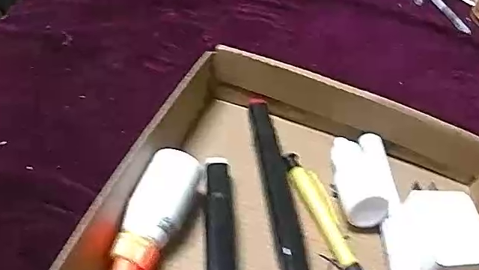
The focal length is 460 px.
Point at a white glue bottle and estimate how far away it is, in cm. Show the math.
Position in the image: (159, 205)
Edges: (126, 204), (179, 233)
Apparent span = √((179 - 126)² + (233 - 204)²) = 60 px
Actual span ≈ 2.8 cm
Depth = focal length × actual span / apparent span = 460 × 2.8 / 60 = 21.5 cm
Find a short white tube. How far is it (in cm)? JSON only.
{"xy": [364, 175], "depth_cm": 23.9}
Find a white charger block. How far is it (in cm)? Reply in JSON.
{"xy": [446, 239], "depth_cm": 21.9}
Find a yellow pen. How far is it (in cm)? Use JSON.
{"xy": [322, 213], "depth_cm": 23.9}
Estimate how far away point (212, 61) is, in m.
0.285
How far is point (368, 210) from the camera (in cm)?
23.3
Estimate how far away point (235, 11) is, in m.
0.394
